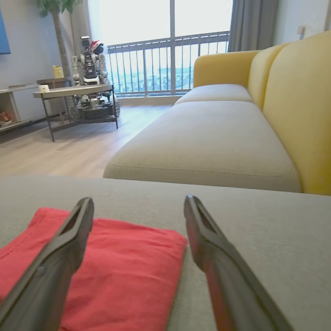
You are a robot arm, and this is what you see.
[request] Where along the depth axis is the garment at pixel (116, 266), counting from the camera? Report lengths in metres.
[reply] 0.21
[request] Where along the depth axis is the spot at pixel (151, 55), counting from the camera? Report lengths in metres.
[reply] 3.83
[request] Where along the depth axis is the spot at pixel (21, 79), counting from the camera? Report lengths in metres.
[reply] 2.71
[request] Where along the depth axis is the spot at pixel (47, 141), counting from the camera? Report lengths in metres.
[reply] 2.16
